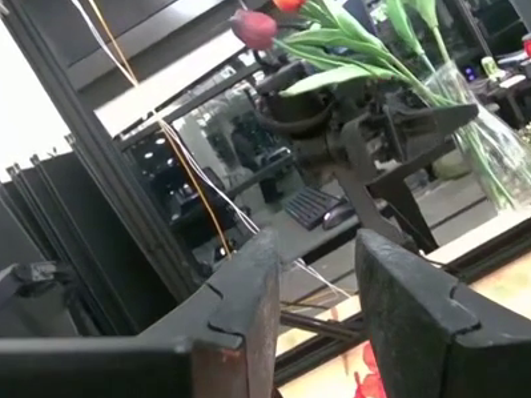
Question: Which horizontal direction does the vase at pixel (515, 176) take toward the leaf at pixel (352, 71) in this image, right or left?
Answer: left

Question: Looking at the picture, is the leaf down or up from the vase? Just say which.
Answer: up

